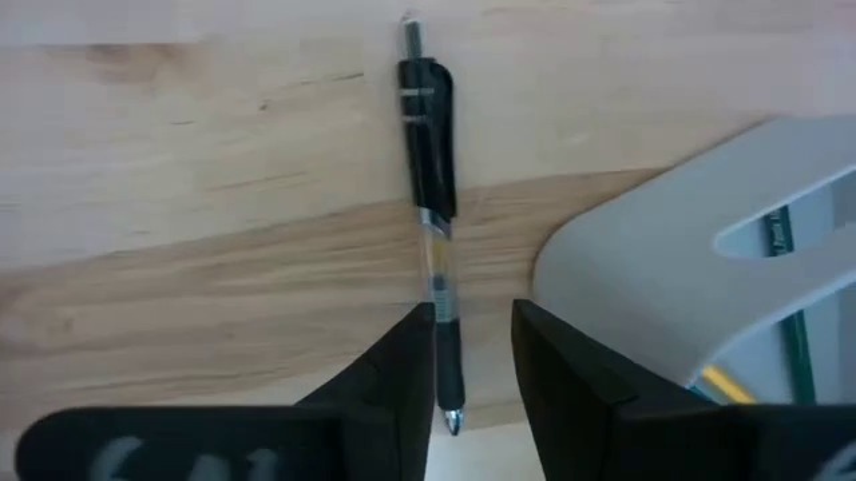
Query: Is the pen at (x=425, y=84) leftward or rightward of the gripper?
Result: Left.
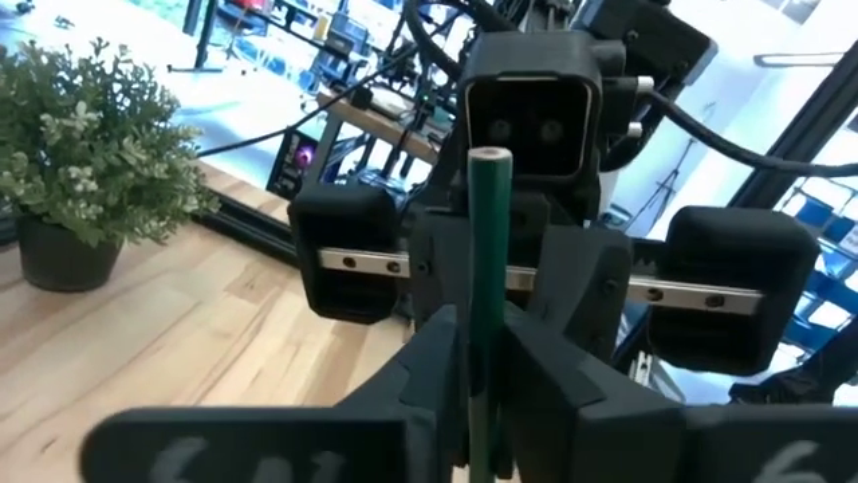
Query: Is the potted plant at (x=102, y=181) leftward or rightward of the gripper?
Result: Left.
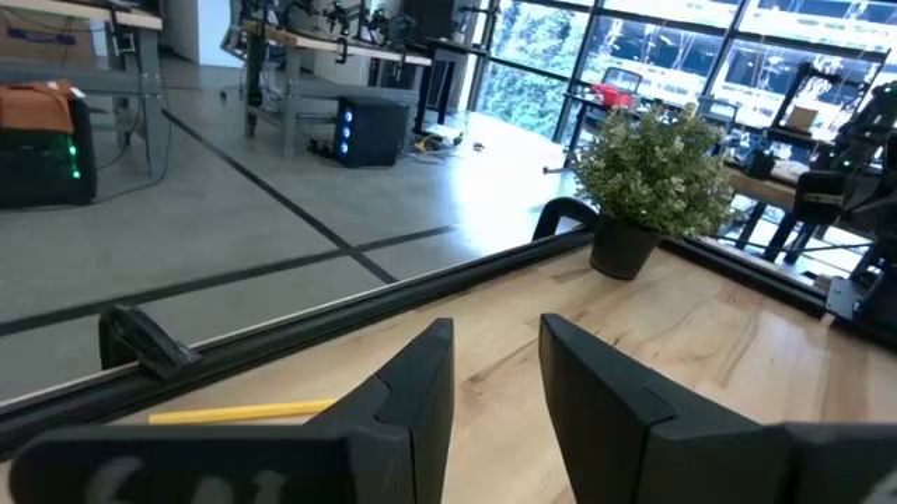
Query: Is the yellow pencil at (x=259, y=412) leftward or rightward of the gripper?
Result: Left.
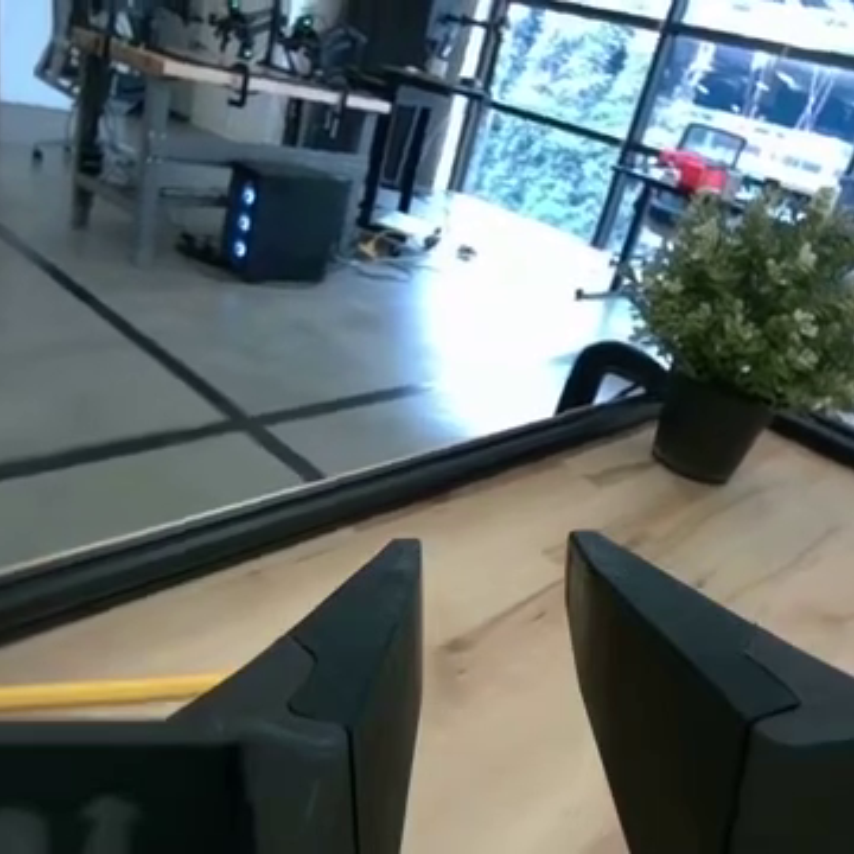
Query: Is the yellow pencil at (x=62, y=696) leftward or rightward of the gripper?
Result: Left.
